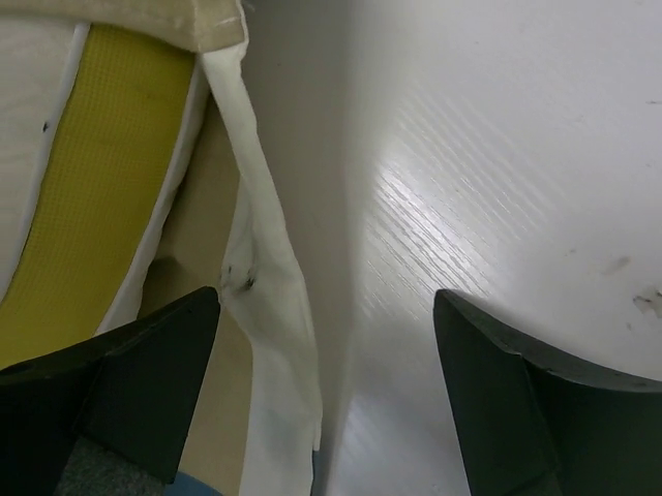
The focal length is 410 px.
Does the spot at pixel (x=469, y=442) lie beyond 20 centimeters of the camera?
Nope
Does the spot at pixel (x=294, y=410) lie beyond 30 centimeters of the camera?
Nope
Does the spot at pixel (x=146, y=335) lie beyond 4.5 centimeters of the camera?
Yep
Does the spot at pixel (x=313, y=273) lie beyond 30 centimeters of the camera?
Nope
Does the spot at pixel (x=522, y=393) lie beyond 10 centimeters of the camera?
Nope
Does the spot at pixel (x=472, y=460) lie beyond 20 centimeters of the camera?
Nope
